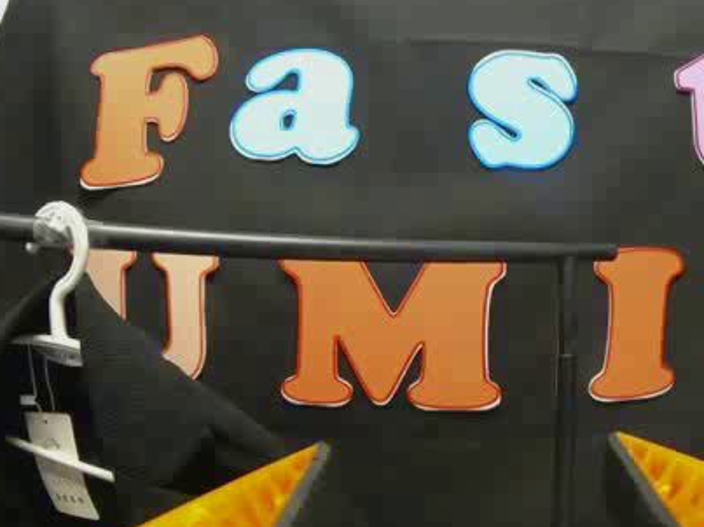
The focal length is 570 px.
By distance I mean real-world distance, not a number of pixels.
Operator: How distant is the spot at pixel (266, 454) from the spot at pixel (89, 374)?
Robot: 11.4 centimetres
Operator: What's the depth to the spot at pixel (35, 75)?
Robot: 106.9 centimetres
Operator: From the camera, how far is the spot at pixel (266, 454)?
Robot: 28.6 centimetres
